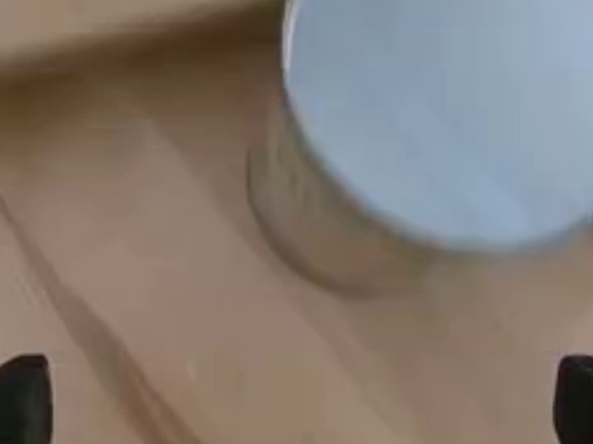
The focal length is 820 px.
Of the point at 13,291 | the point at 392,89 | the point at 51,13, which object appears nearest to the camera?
the point at 392,89

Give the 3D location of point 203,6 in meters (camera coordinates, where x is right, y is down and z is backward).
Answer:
(-0.022, -0.050, -0.192)

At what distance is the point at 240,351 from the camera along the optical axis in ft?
0.730

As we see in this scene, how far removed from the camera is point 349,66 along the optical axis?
0.139 meters

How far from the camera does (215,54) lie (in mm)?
234

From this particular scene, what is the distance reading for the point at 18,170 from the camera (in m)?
0.222

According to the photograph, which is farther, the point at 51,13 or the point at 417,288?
the point at 417,288

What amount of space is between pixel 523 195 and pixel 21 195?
0.462 ft

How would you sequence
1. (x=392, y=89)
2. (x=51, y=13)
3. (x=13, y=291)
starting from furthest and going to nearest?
(x=13, y=291)
(x=51, y=13)
(x=392, y=89)

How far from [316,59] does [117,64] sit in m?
0.107

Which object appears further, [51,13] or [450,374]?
[450,374]

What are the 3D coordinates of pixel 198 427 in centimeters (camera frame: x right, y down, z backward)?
(-2.7, 5.5, -21.8)

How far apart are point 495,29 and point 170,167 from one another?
112 mm

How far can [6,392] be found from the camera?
0.288 ft

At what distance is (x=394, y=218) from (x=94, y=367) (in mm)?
116

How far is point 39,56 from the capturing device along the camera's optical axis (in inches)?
7.43

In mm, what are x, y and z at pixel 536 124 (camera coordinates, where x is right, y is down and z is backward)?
(39, -16, -139)

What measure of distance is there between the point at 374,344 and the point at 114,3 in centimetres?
11.2

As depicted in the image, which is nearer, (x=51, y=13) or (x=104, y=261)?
(x=51, y=13)

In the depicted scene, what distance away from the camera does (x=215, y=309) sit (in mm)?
224

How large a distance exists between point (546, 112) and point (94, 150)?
12.9 cm

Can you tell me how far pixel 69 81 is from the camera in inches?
8.93

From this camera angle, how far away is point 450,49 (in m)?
0.140
